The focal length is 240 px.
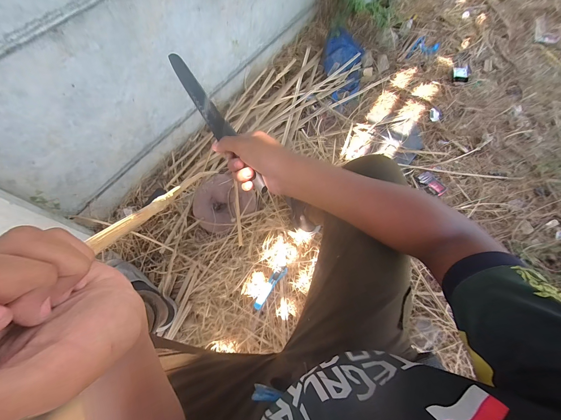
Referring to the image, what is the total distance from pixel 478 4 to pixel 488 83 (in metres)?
0.593

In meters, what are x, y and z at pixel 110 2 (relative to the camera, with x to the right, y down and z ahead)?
(-0.401, -0.489, 0.563)

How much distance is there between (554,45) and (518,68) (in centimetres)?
20.3

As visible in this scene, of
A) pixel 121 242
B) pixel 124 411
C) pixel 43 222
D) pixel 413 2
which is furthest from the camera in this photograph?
pixel 413 2

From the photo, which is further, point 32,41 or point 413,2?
point 413,2

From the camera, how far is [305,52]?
1170 millimetres

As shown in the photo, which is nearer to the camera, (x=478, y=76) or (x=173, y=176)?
(x=173, y=176)

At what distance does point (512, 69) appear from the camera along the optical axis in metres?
1.038

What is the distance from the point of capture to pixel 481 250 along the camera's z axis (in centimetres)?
27.4

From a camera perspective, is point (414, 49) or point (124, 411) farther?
point (414, 49)

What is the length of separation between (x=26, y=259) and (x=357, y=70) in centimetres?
132.2

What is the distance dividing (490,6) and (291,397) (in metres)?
1.900

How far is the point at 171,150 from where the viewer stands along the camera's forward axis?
945 mm

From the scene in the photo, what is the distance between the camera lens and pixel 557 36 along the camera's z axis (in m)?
1.066

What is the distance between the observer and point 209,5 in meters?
0.758

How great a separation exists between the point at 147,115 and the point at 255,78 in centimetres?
54.2

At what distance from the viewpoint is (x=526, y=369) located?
184 millimetres

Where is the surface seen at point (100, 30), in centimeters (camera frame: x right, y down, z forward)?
(-43.3, -43.1, 57.4)

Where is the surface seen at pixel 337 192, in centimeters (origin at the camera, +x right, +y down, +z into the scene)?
(7.3, -2.2, 30.5)

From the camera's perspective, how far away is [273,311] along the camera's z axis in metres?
0.704

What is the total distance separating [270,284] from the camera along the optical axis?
28.72 inches

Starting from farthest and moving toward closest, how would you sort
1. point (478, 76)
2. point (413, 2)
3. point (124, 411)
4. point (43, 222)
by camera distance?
point (413, 2) → point (478, 76) → point (43, 222) → point (124, 411)

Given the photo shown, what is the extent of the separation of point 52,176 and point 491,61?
1738mm
